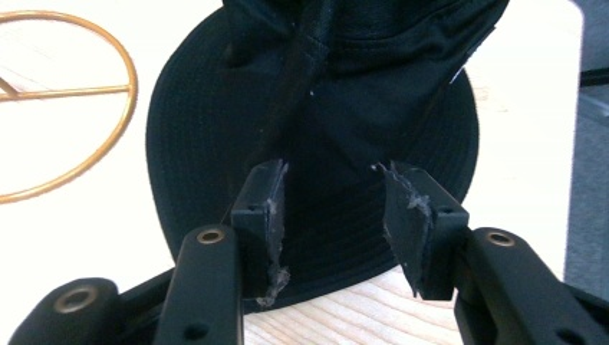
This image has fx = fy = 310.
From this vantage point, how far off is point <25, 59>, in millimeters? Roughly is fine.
about 238 mm
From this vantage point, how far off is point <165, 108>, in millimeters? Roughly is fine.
about 226 mm
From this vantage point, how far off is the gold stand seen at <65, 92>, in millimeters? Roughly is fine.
about 229 mm
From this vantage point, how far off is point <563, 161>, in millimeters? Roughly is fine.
about 263 mm
